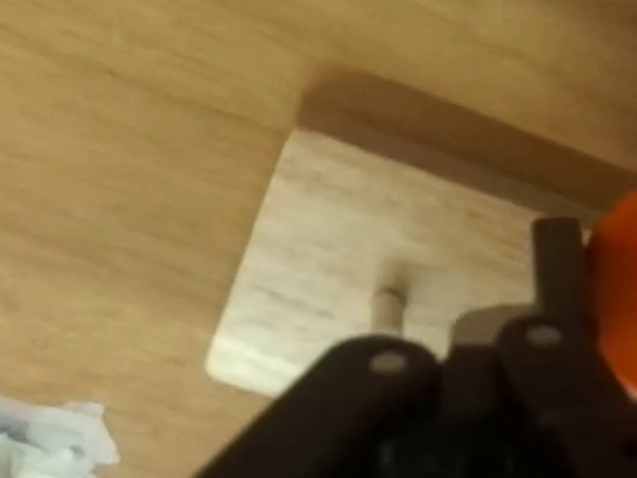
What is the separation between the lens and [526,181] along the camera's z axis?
191 mm

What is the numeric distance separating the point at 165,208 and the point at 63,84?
1.12 inches

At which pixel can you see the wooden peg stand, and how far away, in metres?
(447, 218), 0.191 metres

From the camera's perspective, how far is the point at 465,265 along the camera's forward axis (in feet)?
0.644

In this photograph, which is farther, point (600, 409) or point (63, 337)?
point (63, 337)

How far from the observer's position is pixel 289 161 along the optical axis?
189 mm

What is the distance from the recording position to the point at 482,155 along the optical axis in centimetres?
19.0

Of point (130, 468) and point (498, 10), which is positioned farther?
point (130, 468)

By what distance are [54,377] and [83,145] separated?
2.02 inches

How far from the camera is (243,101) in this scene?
0.189m

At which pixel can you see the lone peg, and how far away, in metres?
(388, 306), 0.198 metres

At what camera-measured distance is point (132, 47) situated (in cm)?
18.6

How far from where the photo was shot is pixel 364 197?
19.1 centimetres

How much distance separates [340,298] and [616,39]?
0.071m

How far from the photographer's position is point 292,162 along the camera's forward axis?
188 millimetres

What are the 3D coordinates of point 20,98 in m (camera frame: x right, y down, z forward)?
(-0.051, -0.025, 0.193)

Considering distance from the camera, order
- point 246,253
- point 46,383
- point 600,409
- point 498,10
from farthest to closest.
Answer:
point 46,383 > point 246,253 > point 498,10 > point 600,409

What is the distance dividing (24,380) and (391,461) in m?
0.127

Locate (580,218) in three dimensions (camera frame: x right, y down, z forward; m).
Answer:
(0.049, -0.004, 0.191)
